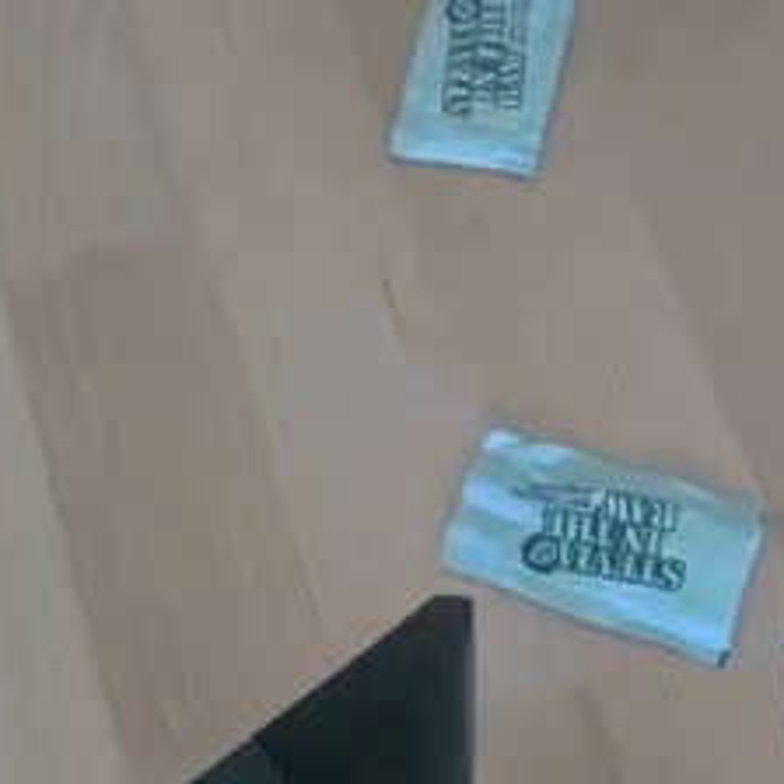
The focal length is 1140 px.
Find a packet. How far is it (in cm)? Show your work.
Pixel: (607, 544)
Opposite edges: (458, 492), (744, 588)
Size in pixels = √((744 − 458)² + (588 − 492)²) = 302 px
Real size ≈ 6.2 cm
Distance from the camera = focal length × real size ÷ size in pixels = 1140 × 6.2 ÷ 302 = 23.4 cm
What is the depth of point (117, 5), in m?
0.279
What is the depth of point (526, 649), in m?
0.229
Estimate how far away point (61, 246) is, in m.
0.261
